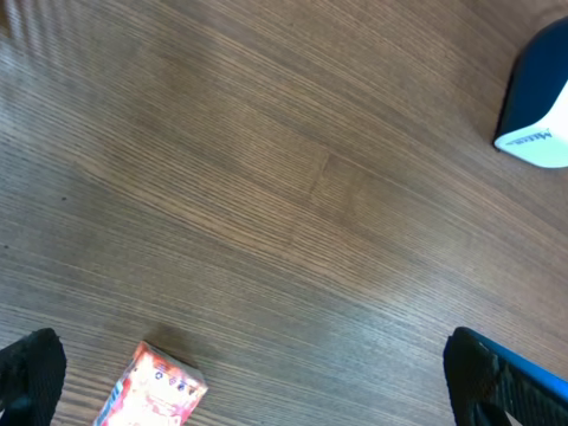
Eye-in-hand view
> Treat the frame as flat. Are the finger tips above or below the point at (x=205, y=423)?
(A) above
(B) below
(A)
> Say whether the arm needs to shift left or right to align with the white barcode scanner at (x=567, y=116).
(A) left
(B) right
(B)
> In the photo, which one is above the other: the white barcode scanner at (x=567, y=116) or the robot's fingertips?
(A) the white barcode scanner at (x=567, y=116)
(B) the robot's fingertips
(A)
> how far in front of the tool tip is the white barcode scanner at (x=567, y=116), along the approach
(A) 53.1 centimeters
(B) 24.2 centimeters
(B)
